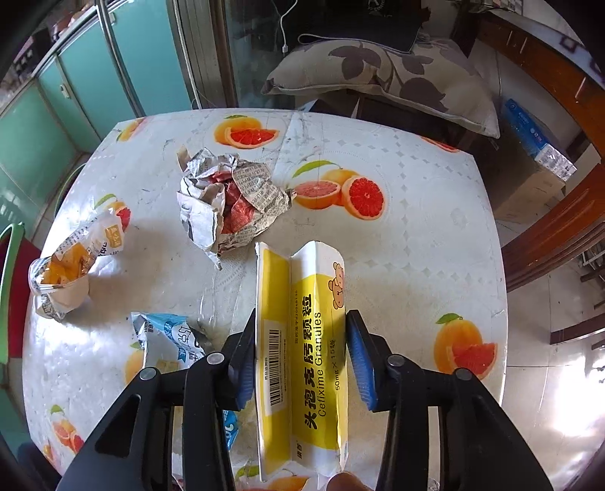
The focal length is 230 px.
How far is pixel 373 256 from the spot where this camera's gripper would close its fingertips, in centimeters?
7.4

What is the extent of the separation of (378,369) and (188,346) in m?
0.108

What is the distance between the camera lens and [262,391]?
83 mm

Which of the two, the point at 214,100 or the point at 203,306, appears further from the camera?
the point at 214,100

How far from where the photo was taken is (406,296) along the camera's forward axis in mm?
157

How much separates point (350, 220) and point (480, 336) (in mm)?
150

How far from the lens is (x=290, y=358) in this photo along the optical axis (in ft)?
0.327

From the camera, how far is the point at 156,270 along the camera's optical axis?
6.26 inches

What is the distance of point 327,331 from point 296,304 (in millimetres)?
20

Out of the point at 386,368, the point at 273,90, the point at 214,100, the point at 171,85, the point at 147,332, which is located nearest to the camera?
the point at 386,368

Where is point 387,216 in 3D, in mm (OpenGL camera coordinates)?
(70, 31, -182)

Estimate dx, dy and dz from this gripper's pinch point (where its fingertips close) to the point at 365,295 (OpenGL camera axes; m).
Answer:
(0.043, 0.008, -0.028)

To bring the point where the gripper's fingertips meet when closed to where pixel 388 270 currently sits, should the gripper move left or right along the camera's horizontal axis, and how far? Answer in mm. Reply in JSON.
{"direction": "right", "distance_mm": 62}

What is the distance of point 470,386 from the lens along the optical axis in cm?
5.5

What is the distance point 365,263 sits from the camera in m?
0.166

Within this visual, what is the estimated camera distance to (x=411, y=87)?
329 millimetres

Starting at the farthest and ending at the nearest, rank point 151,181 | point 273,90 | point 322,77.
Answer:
1. point 273,90
2. point 322,77
3. point 151,181

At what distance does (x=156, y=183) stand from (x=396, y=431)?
0.256m

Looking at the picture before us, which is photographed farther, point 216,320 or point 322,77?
point 322,77

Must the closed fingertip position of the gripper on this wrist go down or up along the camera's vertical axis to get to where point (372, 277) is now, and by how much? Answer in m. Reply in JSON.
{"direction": "up", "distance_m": 0.020}

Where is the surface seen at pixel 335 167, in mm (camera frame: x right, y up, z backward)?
(30, 79, -200)

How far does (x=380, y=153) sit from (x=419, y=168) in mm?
44

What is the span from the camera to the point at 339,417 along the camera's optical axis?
8.3 cm

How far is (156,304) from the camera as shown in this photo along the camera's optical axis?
0.149m

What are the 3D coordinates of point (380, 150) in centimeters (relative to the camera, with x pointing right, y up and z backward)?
(7.9, 10.7, -21.2)

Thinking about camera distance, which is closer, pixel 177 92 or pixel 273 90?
pixel 273 90

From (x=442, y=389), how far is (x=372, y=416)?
3.45 inches
